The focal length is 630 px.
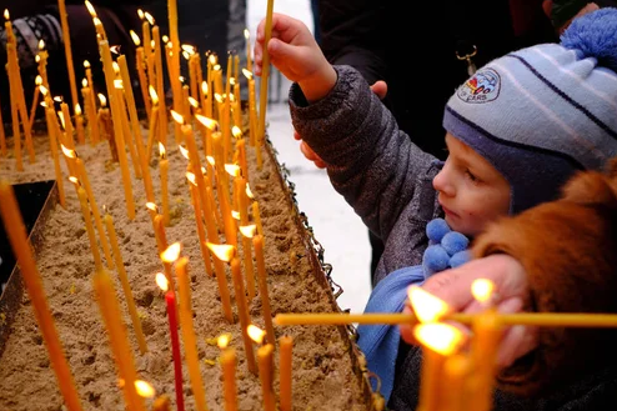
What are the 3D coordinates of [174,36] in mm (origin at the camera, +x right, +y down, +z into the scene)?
(-233, -293, 1086)

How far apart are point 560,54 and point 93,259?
27.2 inches

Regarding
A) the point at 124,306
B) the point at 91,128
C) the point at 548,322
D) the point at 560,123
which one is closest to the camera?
the point at 548,322

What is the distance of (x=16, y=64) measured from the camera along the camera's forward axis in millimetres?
1111

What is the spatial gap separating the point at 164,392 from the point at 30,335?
0.66 ft

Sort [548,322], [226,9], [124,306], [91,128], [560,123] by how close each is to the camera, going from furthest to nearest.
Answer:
[226,9]
[91,128]
[124,306]
[560,123]
[548,322]

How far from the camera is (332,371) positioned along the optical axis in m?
0.68

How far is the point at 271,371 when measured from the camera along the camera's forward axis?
0.51 metres

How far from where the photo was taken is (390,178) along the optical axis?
35.8 inches

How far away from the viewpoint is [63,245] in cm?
96

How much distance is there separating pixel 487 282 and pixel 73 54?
131 centimetres

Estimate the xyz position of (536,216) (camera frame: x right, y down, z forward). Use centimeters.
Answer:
(17, 1, 47)

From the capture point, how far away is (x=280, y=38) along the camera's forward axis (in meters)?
0.90

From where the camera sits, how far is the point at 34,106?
123cm

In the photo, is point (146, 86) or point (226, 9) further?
point (226, 9)

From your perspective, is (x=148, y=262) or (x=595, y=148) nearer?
(x=595, y=148)

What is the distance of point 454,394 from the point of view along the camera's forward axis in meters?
0.29

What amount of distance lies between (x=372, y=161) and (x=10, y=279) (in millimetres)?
504

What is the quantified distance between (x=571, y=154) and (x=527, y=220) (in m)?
0.27

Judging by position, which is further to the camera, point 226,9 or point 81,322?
point 226,9

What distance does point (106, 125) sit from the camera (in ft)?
3.90

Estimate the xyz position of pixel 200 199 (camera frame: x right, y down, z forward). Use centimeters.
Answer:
(-15, -1, 86)

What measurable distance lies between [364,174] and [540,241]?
0.47m
